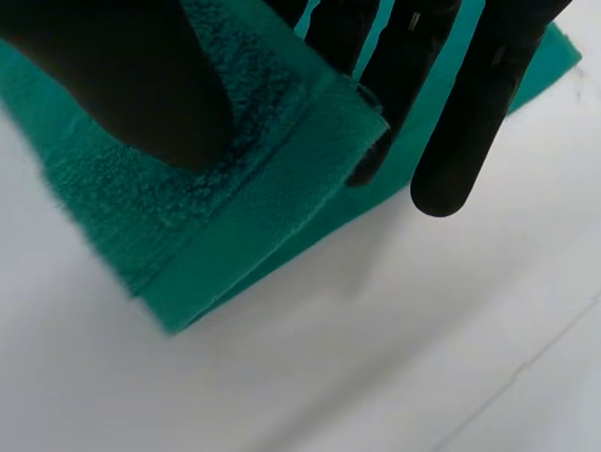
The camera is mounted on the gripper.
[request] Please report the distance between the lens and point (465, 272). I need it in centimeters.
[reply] Depth: 24.1 cm.
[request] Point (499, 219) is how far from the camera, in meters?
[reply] It's roughly 0.251 m from the lens.
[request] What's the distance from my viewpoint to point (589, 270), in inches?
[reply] About 10.1 in from the camera.
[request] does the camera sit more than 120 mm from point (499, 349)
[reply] yes
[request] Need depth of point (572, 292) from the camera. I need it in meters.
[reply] Estimated at 0.252 m.
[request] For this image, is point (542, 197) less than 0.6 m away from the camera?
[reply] yes
